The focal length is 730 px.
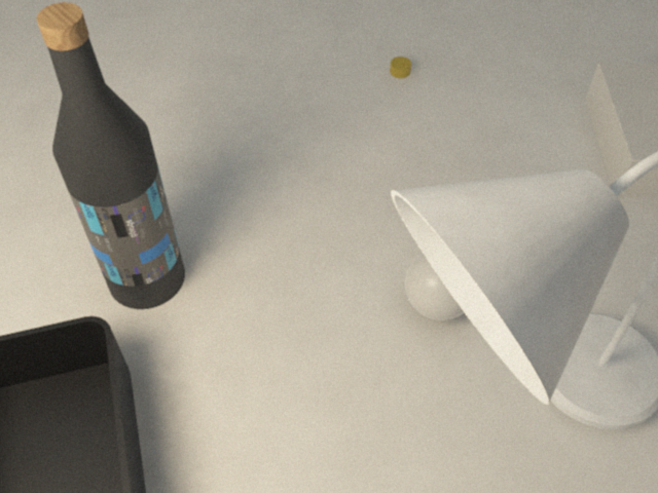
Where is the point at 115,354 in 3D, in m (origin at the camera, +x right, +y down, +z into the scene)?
(-0.173, 0.088, 0.589)

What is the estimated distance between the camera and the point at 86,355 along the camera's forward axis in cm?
64.1

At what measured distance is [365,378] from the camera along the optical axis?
0.655 meters

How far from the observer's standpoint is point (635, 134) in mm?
768

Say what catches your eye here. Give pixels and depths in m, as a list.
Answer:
- cap (400, 67): 0.898 m
- bottle (110, 171): 0.551 m
- box (648, 125): 0.776 m

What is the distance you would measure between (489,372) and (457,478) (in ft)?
0.343

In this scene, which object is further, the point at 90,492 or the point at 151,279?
the point at 151,279

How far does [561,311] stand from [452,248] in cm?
6.3

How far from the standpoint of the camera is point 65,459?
60.4cm

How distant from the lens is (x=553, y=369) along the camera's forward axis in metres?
0.353

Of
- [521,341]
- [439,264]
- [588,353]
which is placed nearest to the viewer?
[521,341]

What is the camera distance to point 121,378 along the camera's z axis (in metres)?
0.595

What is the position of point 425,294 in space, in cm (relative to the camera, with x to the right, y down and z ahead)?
(8.5, 4.2, 65.1)

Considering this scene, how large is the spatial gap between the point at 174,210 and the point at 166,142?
105mm

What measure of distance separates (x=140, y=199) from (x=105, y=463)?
0.220 metres

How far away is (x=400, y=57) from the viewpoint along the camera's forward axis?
910mm

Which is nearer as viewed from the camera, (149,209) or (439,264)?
(439,264)

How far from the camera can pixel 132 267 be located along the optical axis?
2.114 ft
